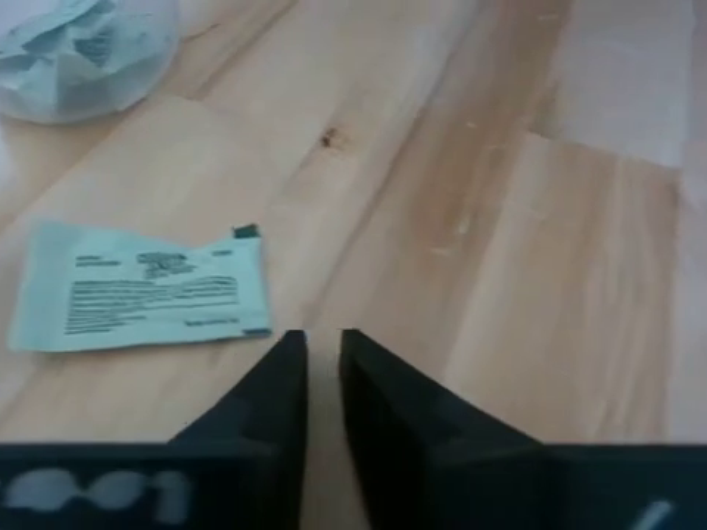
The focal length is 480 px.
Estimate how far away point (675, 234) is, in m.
0.13
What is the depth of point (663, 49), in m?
0.17
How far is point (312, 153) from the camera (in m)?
0.15
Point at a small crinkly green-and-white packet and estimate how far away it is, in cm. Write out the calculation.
Pixel: (122, 289)
Edge pixels: (22, 286), (265, 286)
Apparent span = 265 - 22 = 243 px
True span ≈ 6.5 cm
Distance = focal length × true span / apparent span = 480 × 6.5 / 243 = 12.8 cm
